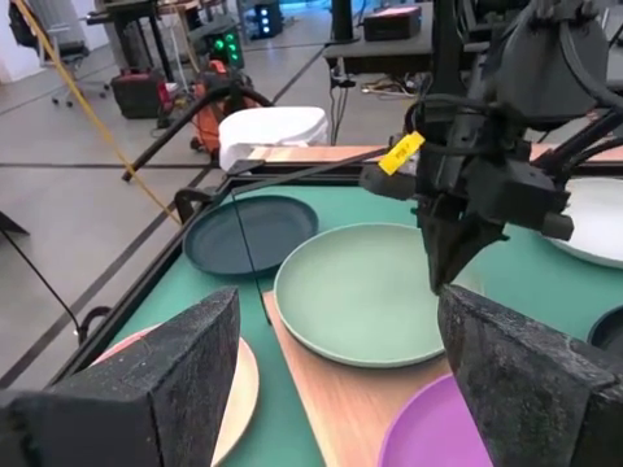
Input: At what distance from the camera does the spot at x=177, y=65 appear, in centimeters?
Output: Roughly 413.2 centimeters from the viewpoint.
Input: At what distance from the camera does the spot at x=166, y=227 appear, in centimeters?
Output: Roughly 230.6 centimeters from the viewpoint.
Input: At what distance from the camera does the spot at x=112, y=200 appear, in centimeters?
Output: Roughly 265.4 centimeters from the viewpoint.
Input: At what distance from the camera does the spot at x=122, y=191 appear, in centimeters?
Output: Roughly 274.4 centimeters from the viewpoint.
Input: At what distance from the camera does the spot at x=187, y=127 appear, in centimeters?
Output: Roughly 355.5 centimeters from the viewpoint.
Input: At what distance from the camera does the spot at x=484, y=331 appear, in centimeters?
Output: Roughly 8.5 centimeters from the viewpoint.
